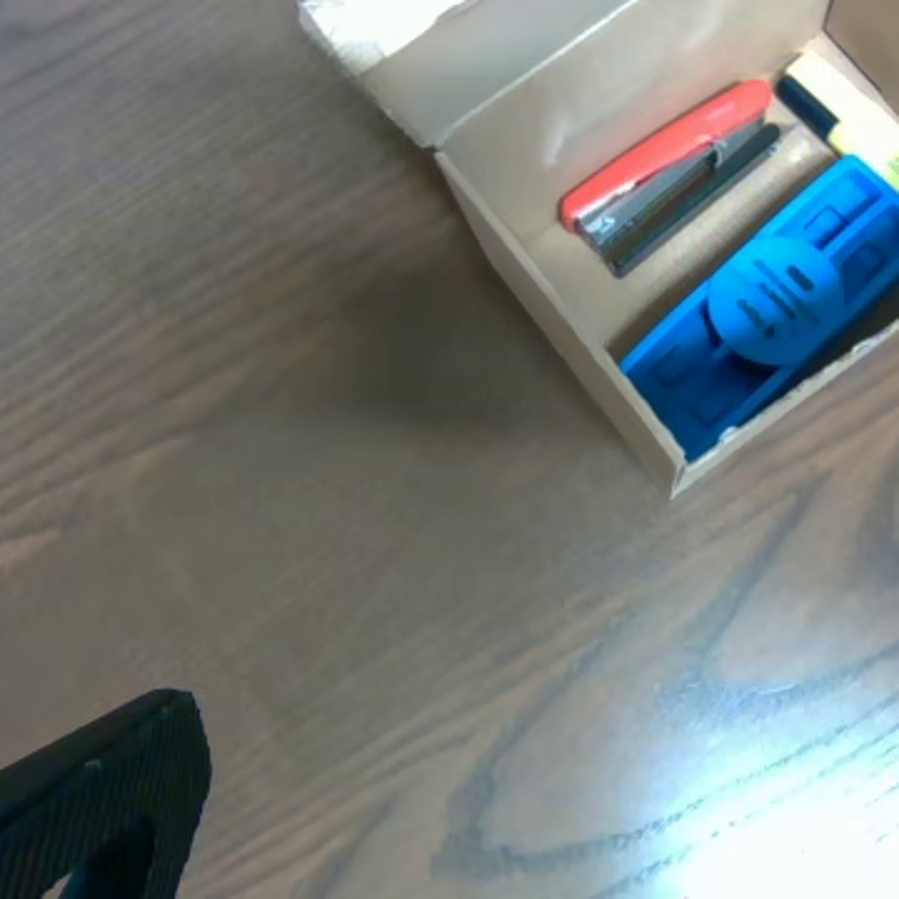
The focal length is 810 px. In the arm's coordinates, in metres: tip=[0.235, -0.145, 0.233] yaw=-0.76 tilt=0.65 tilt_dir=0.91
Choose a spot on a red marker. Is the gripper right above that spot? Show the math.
Red marker: at (740, 103)
Going straight down, the gripper lands at: (614, 644)
Offset right in the picture ~ 0.055 m
Offset up in the picture ~ 0.226 m
Picture right, in the arm's axes = (cos(yaw), sin(yaw)) = (cos(-0.76), sin(-0.76)) = (0.725, -0.689)
Picture up, in the arm's axes = (-sin(yaw), cos(yaw)) = (0.689, 0.725)
Move = offset right * picture right + offset up * picture up = 0.055 * (0.725, -0.689) + 0.226 * (0.689, 0.725) = (0.196, 0.126) m
New position = tip + move = (0.235, -0.145) + (0.196, 0.126) = (0.431, -0.019) m
Distance to move = sqrt(0.196**2 + 0.126**2) = 0.233 m
Lined up (within 0.02 m)? 0.233 >= 0.02, so no
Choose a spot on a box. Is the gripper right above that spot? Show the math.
Box: at (523, 86)
Going straight down, the gripper lands at: (614, 644)
Offset right in the picture ~ -0.026 m
Offset up in the picture ~ 0.181 m
Picture right, in the arm's axes = (cos(yaw), sin(yaw)) = (cos(-0.76), sin(-0.76)) = (0.725, -0.689)
Picture up, in the arm's axes = (-sin(yaw), cos(yaw)) = (0.689, 0.725)
Move = offset right * picture right + offset up * picture up = -0.026 * (0.725, -0.689) + 0.181 * (0.689, 0.725) = (0.106, 0.149) m
New position = tip + move = (0.235, -0.145) + (0.106, 0.149) = (0.341, 0.004) m
Distance to move = sqrt(0.106**2 + 0.149**2) = 0.183 m
Lined up (within 0.02 m)? 0.183 >= 0.02, so no
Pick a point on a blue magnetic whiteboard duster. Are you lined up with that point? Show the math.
Blue magnetic whiteboard duster: at (727, 350)
Going straight down, the gripper lands at: (614, 644)
Offset right in the picture ~ 0.045 m
Offset up in the picture ~ 0.115 m
Picture right, in the arm's axes = (cos(yaw), sin(yaw)) = (cos(-0.76), sin(-0.76)) = (0.725, -0.689)
Picture up, in the arm's axes = (-sin(yaw), cos(yaw)) = (0.689, 0.725)
Move = offset right * picture right + offset up * picture up = 0.045 * (0.725, -0.689) + 0.115 * (0.689, 0.725) = (0.112, 0.052) m
New position = tip + move = (0.235, -0.145) + (0.112, 0.052) = (0.347, -0.093) m
Distance to move = sqrt(0.112**2 + 0.052**2) = 0.123 m
Lined up (within 0.02 m)? 0.123 >= 0.02, so no
